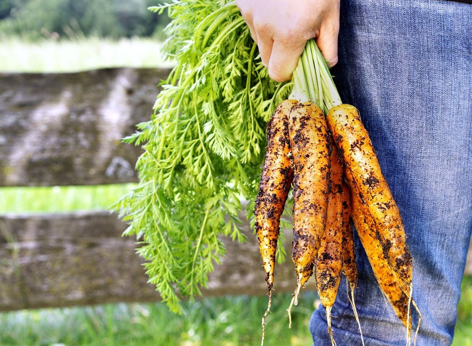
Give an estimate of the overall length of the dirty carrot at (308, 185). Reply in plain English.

around 0.185 meters

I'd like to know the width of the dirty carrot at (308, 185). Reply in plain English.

0.031 meters or so.

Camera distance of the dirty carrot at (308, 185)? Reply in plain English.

0.614 meters, roughly.

